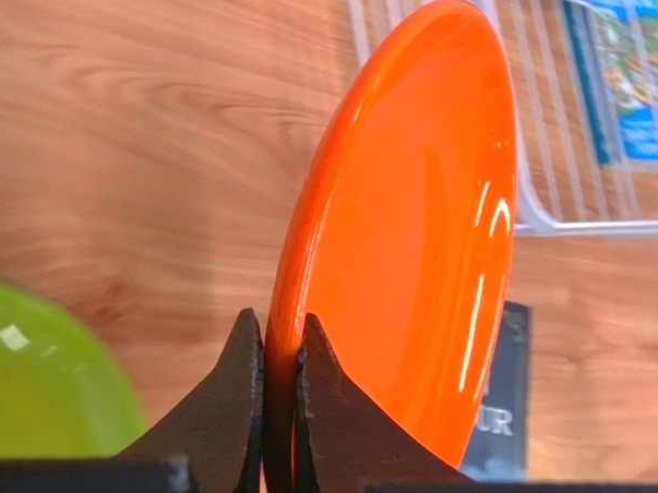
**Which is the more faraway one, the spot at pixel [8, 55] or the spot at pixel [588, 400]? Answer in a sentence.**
Depth comparison of the spot at pixel [8, 55] and the spot at pixel [588, 400]: the farther is the spot at pixel [588, 400].

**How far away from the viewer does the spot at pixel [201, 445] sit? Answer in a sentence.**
From the lens, the spot at pixel [201, 445] is about 3.1 in away.

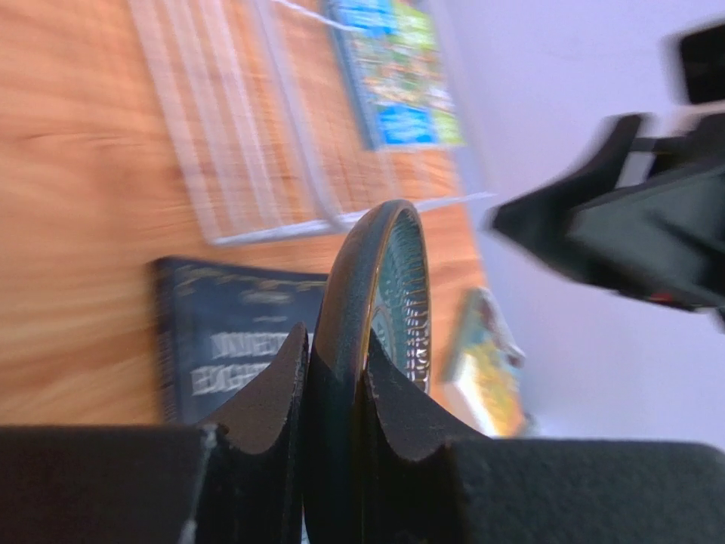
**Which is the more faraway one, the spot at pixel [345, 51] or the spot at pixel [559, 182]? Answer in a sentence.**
Depth comparison of the spot at pixel [345, 51] and the spot at pixel [559, 182]: the farther is the spot at pixel [345, 51].

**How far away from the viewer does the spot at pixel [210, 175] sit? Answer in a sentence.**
From the lens, the spot at pixel [210, 175] is about 13.0 in away.

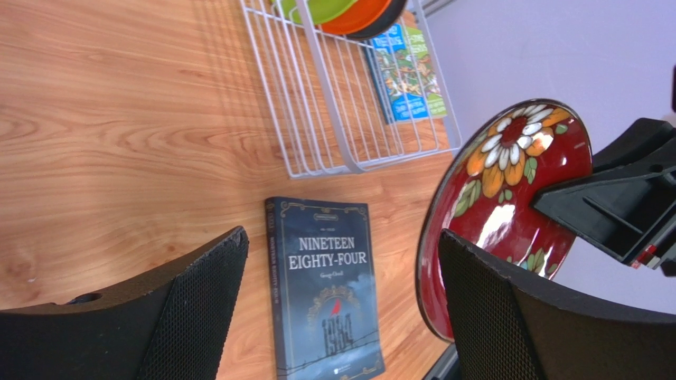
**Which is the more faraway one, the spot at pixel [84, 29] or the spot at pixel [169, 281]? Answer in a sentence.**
Depth comparison of the spot at pixel [84, 29] and the spot at pixel [169, 281]: the farther is the spot at pixel [84, 29].

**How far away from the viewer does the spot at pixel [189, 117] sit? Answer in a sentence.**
From the lens, the spot at pixel [189, 117] is about 12.7 in away.

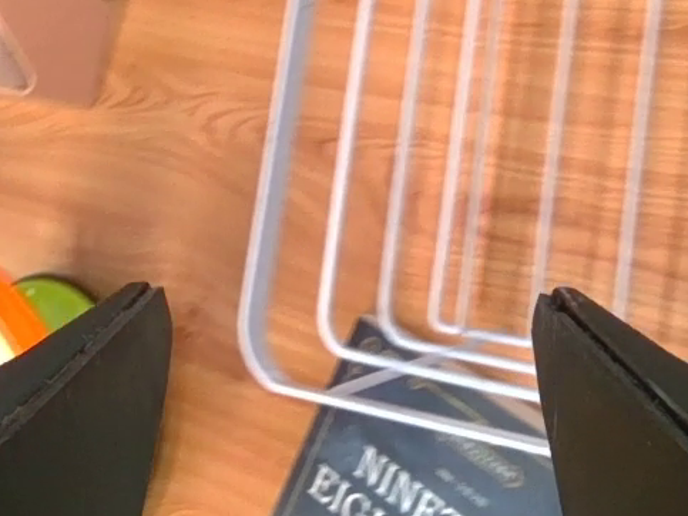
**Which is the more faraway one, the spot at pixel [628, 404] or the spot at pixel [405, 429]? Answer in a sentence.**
Depth comparison of the spot at pixel [628, 404] and the spot at pixel [405, 429]: the farther is the spot at pixel [405, 429].

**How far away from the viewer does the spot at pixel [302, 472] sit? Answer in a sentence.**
From the lens, the spot at pixel [302, 472] is about 15.6 in away.

